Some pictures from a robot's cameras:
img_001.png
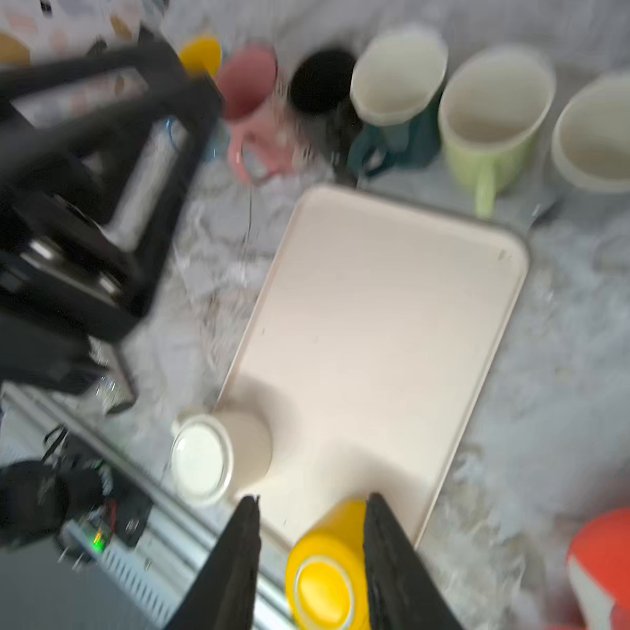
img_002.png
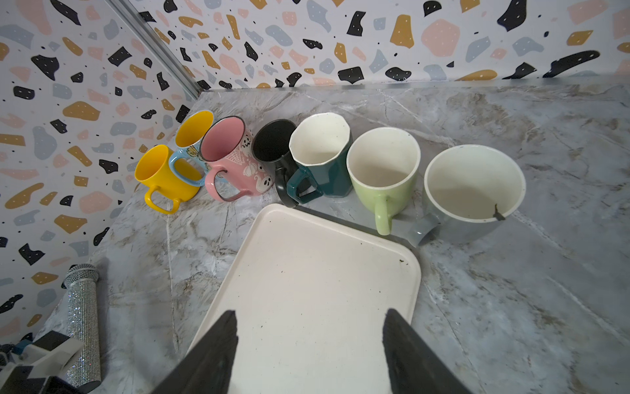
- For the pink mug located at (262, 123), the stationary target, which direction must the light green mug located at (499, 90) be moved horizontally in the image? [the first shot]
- left
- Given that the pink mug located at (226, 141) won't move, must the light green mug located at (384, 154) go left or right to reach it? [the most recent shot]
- left
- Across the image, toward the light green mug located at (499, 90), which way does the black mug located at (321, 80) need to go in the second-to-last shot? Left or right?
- right
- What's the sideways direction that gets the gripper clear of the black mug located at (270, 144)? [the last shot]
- right
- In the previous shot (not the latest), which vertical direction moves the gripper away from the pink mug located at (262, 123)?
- down
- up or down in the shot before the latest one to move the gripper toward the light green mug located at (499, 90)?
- up
